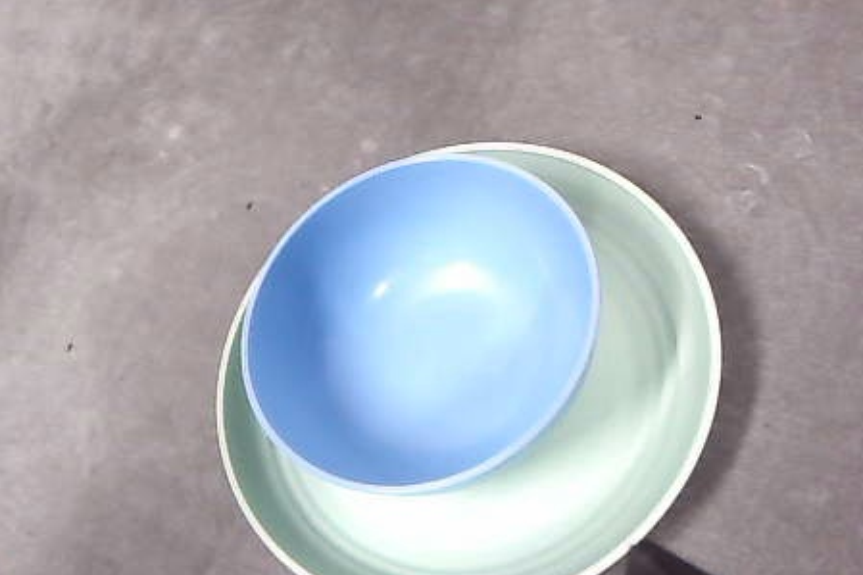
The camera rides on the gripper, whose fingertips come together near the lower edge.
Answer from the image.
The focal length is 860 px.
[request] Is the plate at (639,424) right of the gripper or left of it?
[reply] right
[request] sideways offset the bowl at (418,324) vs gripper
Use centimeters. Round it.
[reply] 5 right
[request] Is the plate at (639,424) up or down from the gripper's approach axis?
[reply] down
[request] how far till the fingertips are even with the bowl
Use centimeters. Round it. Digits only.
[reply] 25
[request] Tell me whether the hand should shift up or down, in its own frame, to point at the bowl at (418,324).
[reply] down
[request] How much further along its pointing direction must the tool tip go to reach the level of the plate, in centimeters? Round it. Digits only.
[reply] 19
